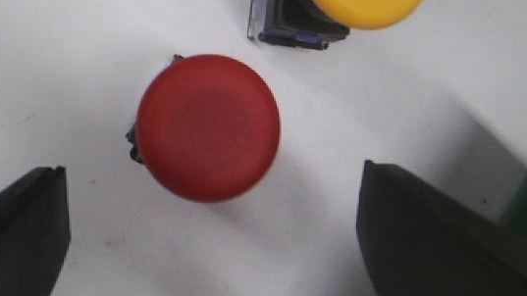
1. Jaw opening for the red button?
3.8 centimeters
